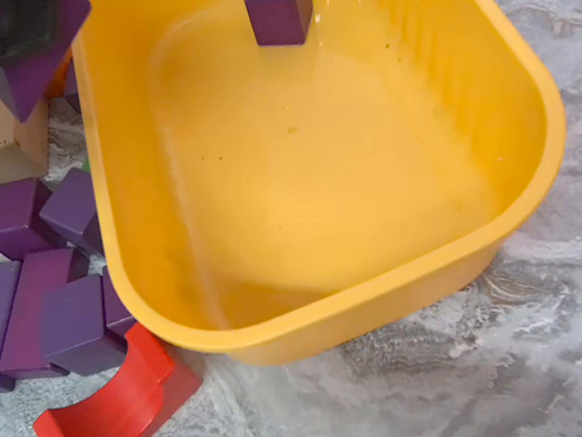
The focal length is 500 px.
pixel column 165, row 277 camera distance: 20.3 centimetres
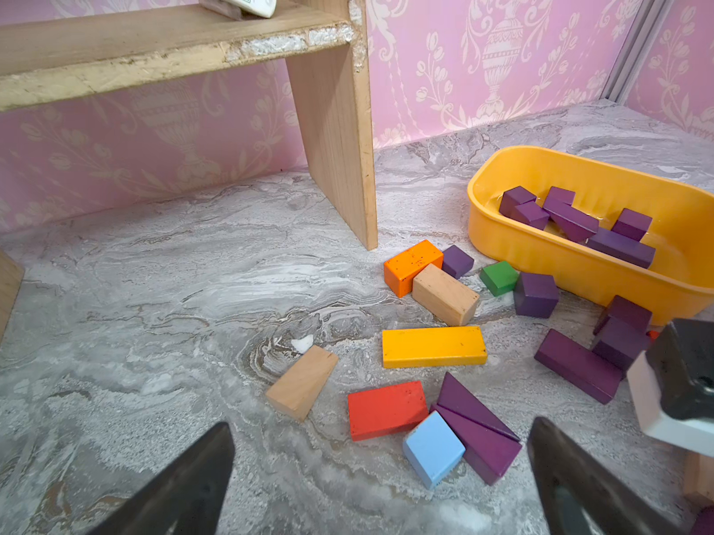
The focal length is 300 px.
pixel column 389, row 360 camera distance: 25.9 centimetres
